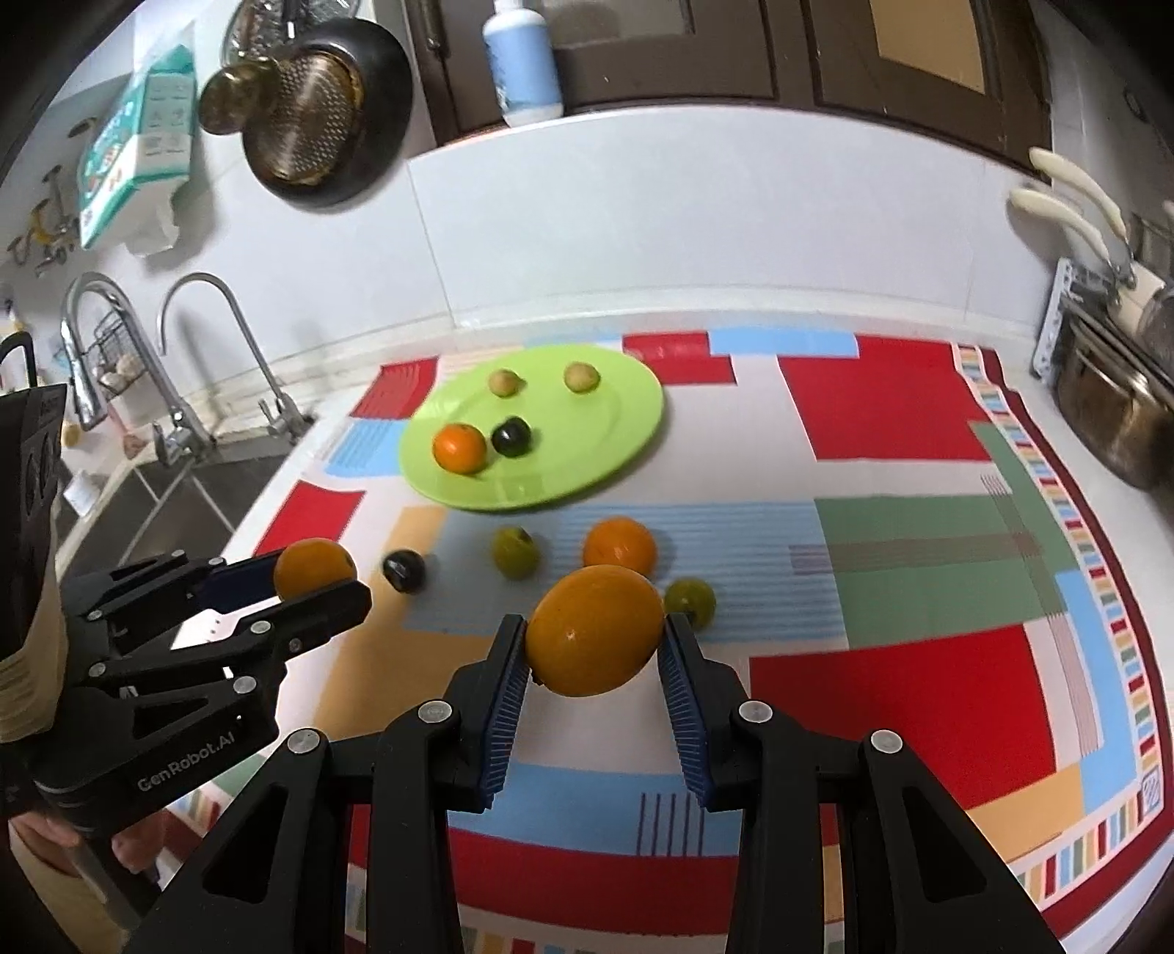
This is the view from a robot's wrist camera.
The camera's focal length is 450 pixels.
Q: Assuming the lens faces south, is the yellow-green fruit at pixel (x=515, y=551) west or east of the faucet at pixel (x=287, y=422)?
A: west
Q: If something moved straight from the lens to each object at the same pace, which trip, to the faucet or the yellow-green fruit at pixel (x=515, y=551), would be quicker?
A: the yellow-green fruit
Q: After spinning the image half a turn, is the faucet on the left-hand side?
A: no
